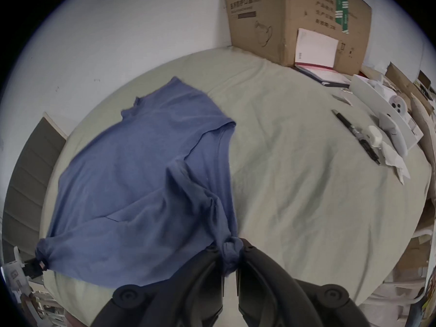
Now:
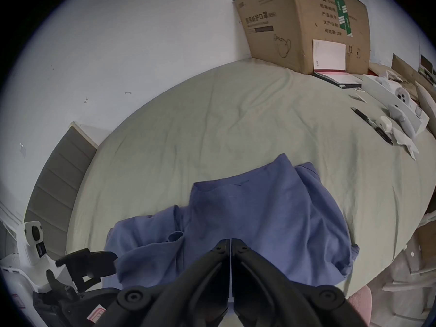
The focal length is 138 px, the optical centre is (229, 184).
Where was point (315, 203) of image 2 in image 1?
hidden
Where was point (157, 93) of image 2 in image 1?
[127, 80]
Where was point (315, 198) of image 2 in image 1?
hidden
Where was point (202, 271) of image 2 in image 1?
on the gripper
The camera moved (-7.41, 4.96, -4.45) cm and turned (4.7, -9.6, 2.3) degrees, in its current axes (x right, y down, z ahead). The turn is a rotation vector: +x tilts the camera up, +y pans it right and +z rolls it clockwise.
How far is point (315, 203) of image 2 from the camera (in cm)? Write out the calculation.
In image 1: hidden, so can't triangulate
Estimated depth ≈ 15.7 cm
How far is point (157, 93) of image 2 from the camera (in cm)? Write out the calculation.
In image 1: (127, 80)
Lens distortion: too large to triangulate
Estimated depth ≈ 77.4 cm
